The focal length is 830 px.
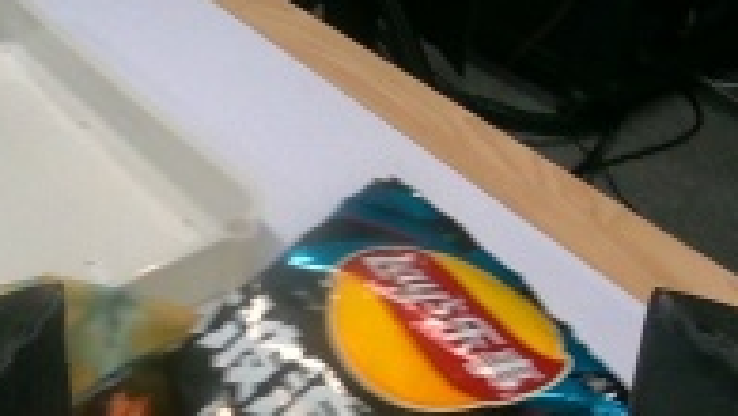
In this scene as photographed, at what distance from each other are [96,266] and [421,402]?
0.788ft

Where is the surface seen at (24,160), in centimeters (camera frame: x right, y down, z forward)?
(-19.3, -2.7, 44.7)

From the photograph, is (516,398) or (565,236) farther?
(565,236)

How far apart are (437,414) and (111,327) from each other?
121 mm

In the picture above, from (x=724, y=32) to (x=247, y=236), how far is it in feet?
5.831

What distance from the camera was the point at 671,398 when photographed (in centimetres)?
9.4

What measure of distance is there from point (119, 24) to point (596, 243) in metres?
0.360

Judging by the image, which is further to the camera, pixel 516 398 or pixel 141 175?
pixel 141 175

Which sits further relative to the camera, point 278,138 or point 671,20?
point 671,20

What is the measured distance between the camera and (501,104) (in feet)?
5.654

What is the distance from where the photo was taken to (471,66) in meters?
1.802

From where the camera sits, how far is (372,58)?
0.626m

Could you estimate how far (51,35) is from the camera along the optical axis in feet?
1.651

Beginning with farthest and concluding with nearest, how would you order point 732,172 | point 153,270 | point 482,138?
1. point 732,172
2. point 482,138
3. point 153,270

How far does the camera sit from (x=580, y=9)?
5.265 ft

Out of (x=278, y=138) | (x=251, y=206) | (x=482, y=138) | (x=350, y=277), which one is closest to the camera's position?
(x=350, y=277)

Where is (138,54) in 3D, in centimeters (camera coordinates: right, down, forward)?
(-15.7, -10.3, 55.7)

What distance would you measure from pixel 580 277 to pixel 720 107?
1.619m

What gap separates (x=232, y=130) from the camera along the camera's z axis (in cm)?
49.4

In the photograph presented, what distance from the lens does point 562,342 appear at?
203 millimetres

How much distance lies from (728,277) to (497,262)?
0.270 m

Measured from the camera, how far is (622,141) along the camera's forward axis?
1.734 meters

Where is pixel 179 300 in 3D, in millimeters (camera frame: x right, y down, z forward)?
(-81, 40, 345)
